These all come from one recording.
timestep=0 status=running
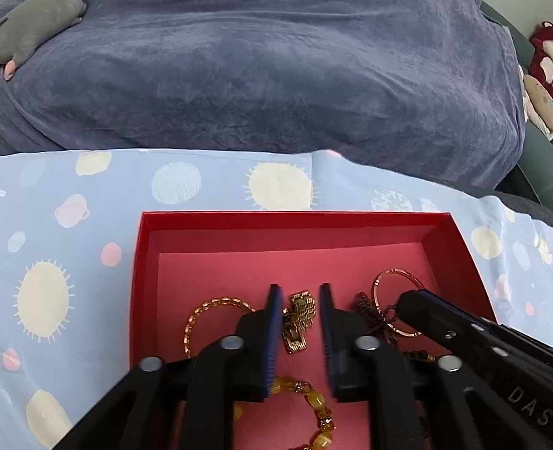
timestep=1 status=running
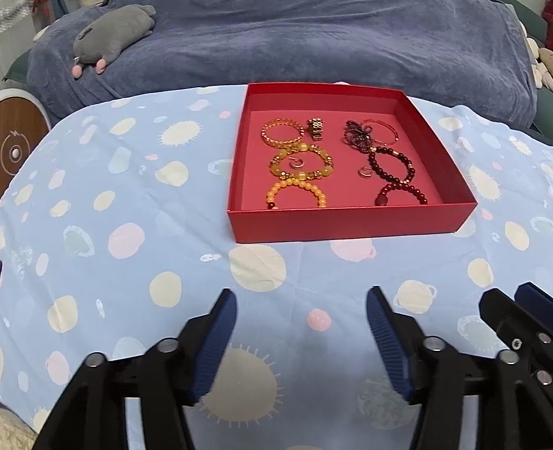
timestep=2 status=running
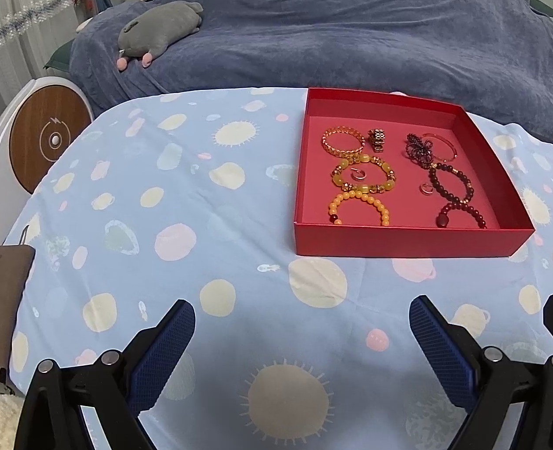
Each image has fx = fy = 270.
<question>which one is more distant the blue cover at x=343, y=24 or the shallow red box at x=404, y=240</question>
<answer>blue cover</answer>
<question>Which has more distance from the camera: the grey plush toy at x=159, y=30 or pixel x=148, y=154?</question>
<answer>grey plush toy at x=159, y=30</answer>
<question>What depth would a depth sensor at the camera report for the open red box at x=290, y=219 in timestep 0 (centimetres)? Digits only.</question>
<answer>17.3</answer>
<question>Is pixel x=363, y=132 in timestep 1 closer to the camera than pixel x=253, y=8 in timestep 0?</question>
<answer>yes</answer>
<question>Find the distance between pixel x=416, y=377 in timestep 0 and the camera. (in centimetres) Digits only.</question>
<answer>6.4</answer>
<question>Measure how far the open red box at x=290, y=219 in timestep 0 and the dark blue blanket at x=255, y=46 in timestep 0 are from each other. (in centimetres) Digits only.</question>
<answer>56.0</answer>
